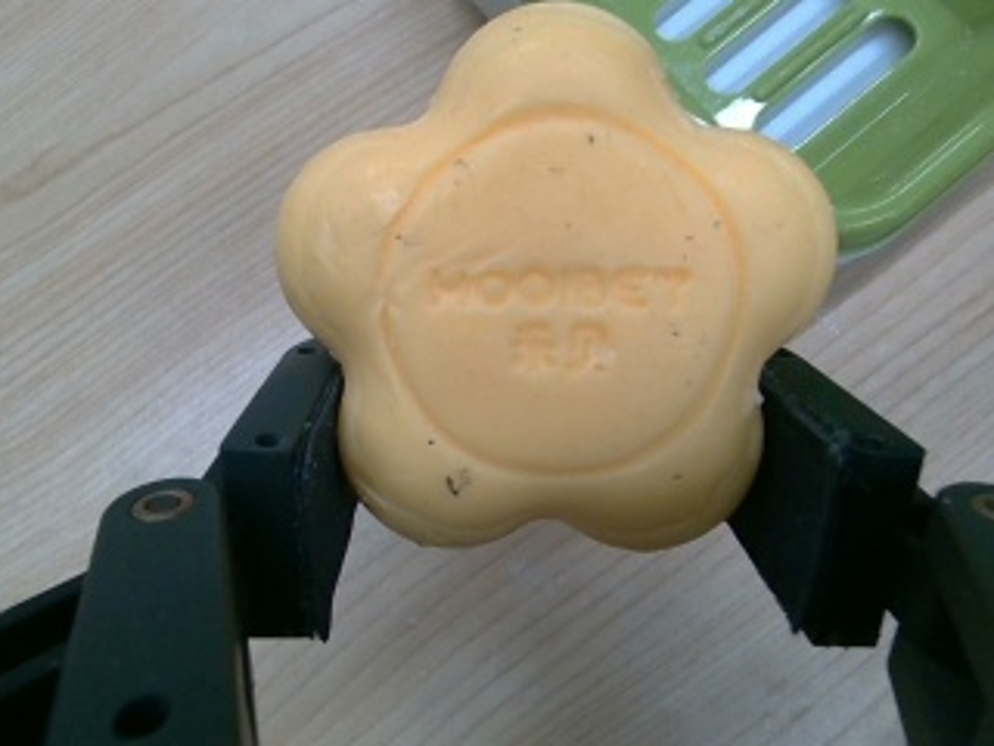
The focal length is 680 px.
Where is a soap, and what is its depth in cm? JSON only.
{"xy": [560, 250], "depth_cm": 6.1}
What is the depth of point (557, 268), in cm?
6.2
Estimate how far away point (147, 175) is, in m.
0.17
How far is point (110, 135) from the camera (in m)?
0.17
